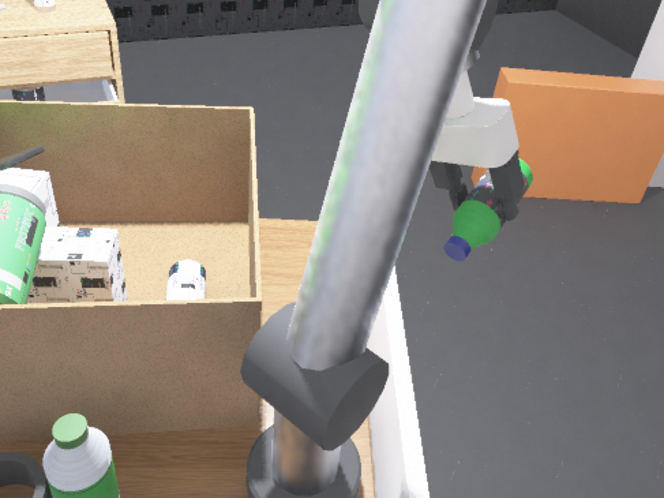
What is the true 3D distance from the bottle near x=479, y=216 to pixel x=191, y=279? Approximately 0.4 m.
Can you measure pixel x=464, y=120 to pixel x=580, y=119? Approximately 1.7 m.
What's the depth to pixel x=191, y=279? Approximately 0.9 m.
How far do you reckon pixel x=122, y=431 is from pixel x=441, y=435? Approximately 1.0 m.
distance camera the bottle near x=479, y=216 Approximately 0.8 m.
Distance of pixel x=122, y=431 from the lens? Approximately 0.8 m.
